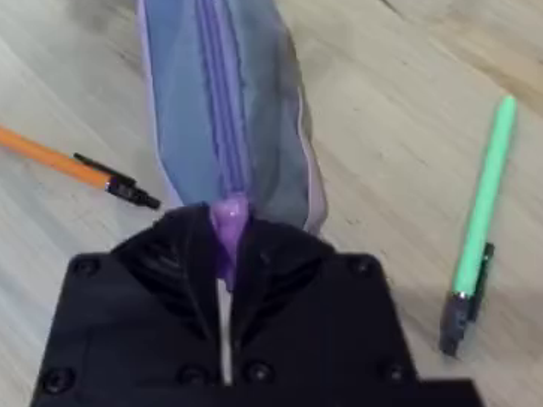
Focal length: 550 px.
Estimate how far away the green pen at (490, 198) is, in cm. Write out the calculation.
Real size ≈ 14.3 cm
Endpoints: (449, 355), (515, 105)
Size in the image = √((515 - 449)² + (355 - 105)²) = 259 px
Depth = focal length × real size / size in the image = 550 × 14.3 / 259 = 30.4 cm
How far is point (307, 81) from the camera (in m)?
0.335
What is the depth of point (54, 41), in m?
0.371
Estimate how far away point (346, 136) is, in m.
0.325
